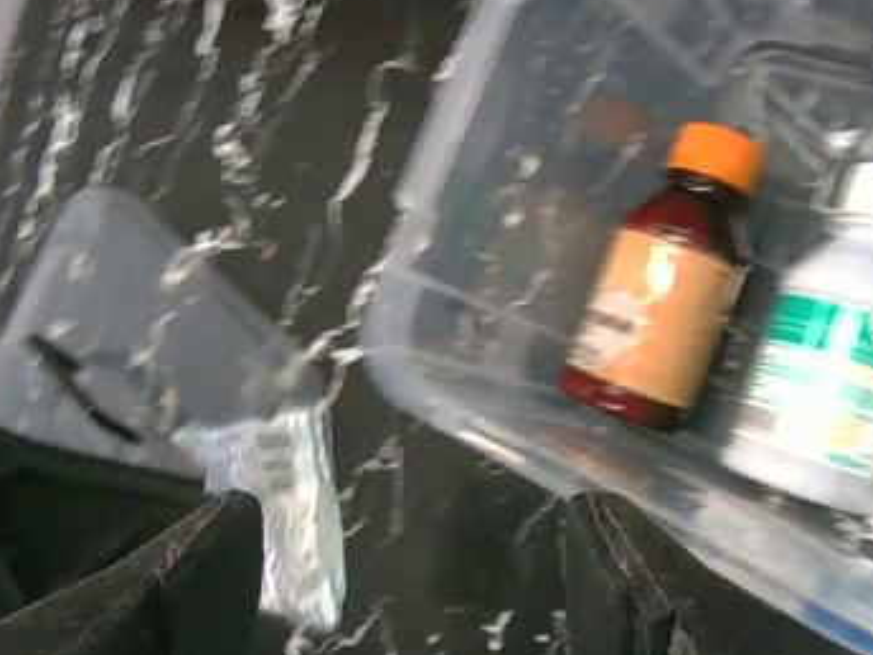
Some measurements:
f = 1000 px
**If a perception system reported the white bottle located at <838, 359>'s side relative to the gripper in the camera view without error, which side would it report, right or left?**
right

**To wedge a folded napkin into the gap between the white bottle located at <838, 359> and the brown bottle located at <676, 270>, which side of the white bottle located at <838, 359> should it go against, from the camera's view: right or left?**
left

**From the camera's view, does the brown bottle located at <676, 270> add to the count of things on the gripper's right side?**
yes

